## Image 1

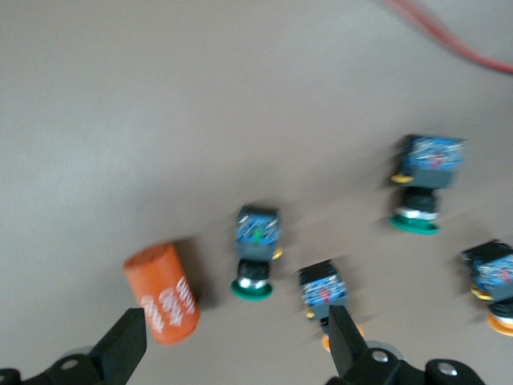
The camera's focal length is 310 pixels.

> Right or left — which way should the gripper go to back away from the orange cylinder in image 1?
right
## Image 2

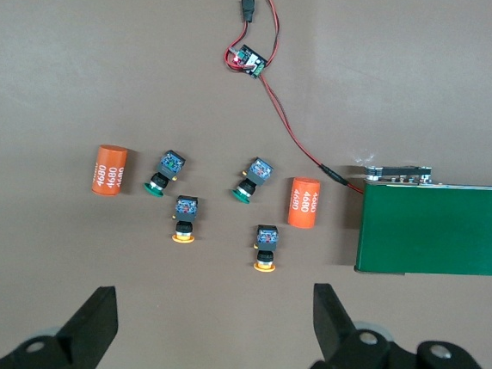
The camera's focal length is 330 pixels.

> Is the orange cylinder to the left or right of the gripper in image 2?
left
